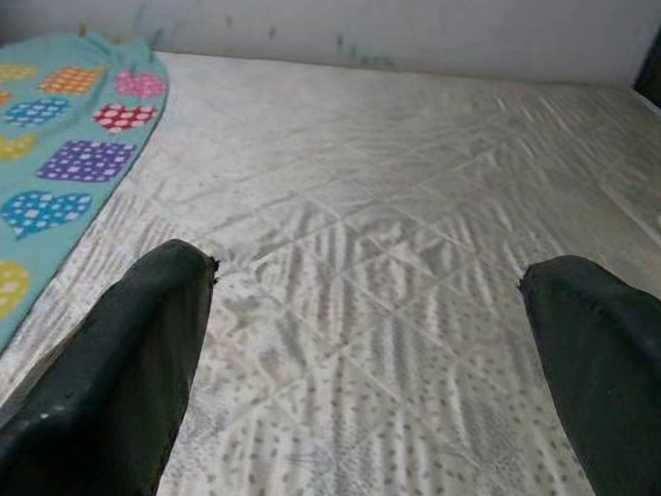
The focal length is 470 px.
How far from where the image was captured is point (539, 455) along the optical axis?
0.47 m

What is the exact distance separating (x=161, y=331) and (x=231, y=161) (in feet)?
2.73

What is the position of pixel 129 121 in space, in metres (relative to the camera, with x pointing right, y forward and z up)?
(-0.407, 0.956, 0.256)

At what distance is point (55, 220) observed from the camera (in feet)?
2.29

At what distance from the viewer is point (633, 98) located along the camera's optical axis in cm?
126.4

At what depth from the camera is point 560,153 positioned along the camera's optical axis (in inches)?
39.41

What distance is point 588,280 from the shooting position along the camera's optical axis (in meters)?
0.09

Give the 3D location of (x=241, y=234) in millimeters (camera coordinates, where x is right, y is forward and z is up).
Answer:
(-133, 707, 20)

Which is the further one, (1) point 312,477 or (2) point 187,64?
(2) point 187,64

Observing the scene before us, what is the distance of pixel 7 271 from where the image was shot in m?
0.61

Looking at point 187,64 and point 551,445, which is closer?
point 551,445

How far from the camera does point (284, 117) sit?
3.387 feet

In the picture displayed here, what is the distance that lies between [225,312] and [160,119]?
56.8cm

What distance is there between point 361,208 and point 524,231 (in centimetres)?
26.8

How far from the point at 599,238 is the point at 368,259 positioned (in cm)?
40.1

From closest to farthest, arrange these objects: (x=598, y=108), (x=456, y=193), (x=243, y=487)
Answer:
(x=243, y=487) < (x=456, y=193) < (x=598, y=108)

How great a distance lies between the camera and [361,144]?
95.9 cm

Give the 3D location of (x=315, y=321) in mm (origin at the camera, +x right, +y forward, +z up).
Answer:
(-18, 586, -91)

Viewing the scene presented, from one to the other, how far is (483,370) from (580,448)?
493 millimetres

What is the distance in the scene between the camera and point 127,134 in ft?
3.00

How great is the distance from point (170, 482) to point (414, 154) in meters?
0.72

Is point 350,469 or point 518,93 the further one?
point 518,93

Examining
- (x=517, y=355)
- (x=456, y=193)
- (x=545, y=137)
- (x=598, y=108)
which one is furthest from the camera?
(x=598, y=108)
